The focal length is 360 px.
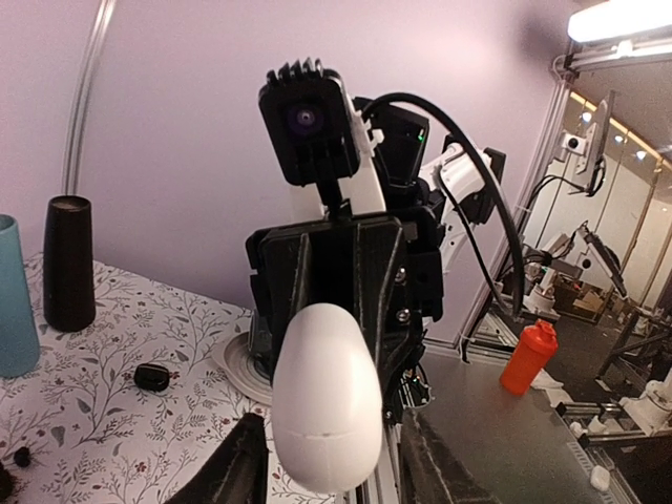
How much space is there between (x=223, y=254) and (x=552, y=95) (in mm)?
823

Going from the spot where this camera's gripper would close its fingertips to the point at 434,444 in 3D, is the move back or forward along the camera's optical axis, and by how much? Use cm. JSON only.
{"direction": "back", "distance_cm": 2.2}

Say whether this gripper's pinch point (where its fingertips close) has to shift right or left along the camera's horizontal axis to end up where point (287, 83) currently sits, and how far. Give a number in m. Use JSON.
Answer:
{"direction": "left", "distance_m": 0.019}

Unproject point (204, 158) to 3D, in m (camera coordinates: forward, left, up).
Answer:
(0.695, 0.266, 0.184)

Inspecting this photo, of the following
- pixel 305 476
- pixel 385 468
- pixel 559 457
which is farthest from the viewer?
pixel 559 457

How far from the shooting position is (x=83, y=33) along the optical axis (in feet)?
1.81

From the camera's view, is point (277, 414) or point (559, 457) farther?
point (559, 457)

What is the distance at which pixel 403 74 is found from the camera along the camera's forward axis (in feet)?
2.12

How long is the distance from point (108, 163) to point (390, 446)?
0.80 meters

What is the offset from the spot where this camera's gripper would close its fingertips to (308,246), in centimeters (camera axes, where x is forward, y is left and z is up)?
(6.8, 1.1, 5.2)

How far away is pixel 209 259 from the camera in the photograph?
76.4 centimetres

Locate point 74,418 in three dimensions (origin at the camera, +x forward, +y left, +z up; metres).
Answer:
(0.341, 0.332, -0.220)

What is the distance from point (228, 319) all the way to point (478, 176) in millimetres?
528

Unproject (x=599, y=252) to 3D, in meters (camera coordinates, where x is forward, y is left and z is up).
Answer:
(0.571, -0.523, -0.011)

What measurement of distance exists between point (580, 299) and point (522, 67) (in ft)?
14.34

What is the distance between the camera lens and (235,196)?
722 mm

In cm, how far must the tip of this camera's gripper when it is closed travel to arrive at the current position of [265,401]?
45.7

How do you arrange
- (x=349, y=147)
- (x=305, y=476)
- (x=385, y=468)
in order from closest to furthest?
(x=305, y=476) < (x=349, y=147) < (x=385, y=468)

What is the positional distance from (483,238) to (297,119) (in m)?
0.71

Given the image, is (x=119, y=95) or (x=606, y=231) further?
(x=606, y=231)

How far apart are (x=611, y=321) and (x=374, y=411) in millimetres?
5705

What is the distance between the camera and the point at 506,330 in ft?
3.44

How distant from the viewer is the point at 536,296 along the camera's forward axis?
126.3cm

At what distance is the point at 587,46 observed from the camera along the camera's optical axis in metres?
0.49

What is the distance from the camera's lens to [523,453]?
0.52 metres

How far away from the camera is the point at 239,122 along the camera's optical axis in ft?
2.21

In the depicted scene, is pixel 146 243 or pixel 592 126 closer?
pixel 592 126
